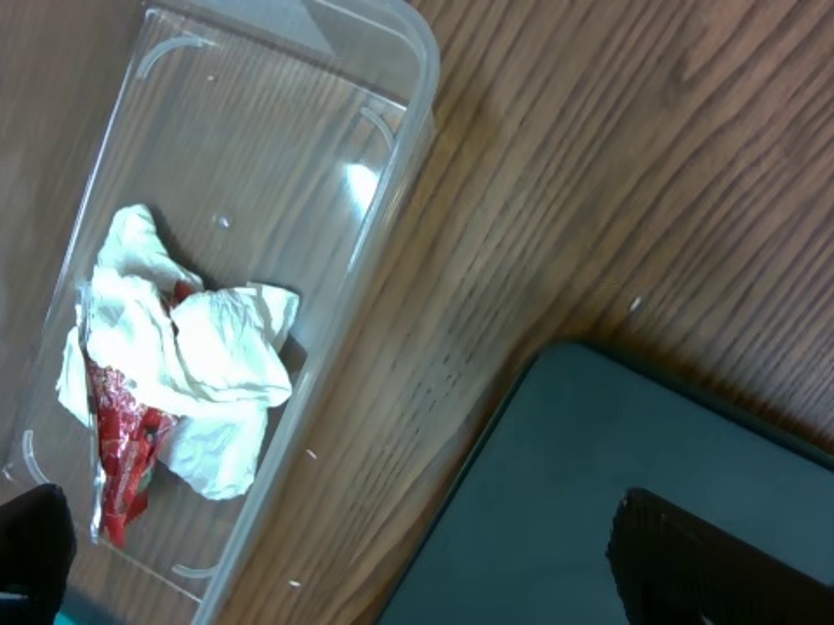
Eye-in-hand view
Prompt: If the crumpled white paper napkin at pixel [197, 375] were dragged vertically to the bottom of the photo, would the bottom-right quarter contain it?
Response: no

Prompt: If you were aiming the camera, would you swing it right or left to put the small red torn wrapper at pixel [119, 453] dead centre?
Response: left

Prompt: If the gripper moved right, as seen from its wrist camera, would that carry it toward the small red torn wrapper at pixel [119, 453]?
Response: no

